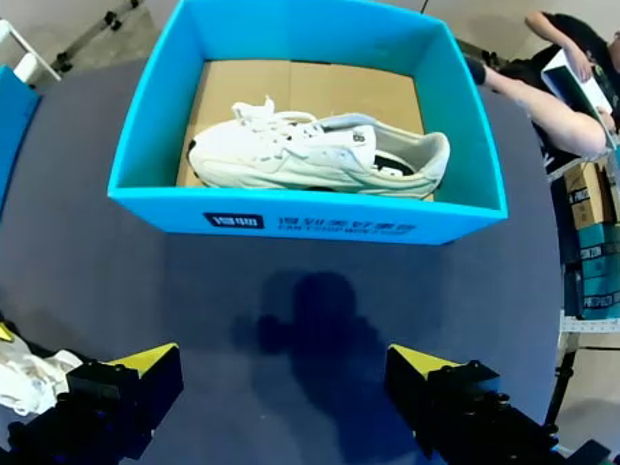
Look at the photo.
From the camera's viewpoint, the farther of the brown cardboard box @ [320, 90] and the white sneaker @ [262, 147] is the brown cardboard box.
